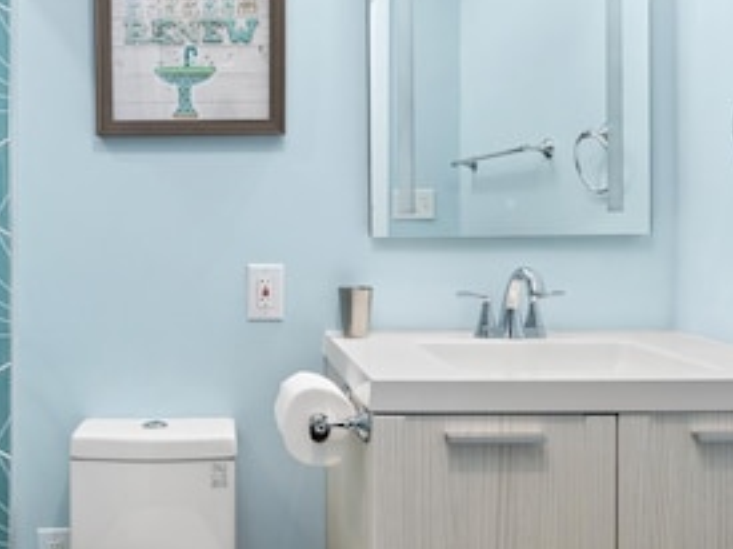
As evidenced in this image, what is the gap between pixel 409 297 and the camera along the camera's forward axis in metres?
1.86

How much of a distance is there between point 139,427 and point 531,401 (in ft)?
2.72

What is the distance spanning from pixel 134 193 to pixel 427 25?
0.76 meters

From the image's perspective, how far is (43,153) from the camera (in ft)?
5.55

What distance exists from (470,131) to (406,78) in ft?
0.62

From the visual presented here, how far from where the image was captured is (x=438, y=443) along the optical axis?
1.27m

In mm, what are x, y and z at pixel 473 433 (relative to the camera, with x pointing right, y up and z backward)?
(150, -240, -1267)

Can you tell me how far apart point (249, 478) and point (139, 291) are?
50 centimetres

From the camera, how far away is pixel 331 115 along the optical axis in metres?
1.81

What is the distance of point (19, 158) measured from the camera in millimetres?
1682

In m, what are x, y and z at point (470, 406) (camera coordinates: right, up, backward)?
(0.15, -0.20, -1.27)

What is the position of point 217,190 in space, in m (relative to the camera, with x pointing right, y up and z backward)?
(-0.35, 0.19, -1.77)

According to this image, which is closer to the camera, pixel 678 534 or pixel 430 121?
pixel 678 534

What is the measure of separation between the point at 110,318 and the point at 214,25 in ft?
2.31

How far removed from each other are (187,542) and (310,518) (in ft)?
1.11

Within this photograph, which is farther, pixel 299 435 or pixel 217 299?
pixel 217 299

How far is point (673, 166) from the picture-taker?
6.49ft

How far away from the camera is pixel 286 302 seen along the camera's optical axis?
5.92 feet

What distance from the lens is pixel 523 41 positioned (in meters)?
1.88

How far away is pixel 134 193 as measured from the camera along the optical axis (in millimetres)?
1735
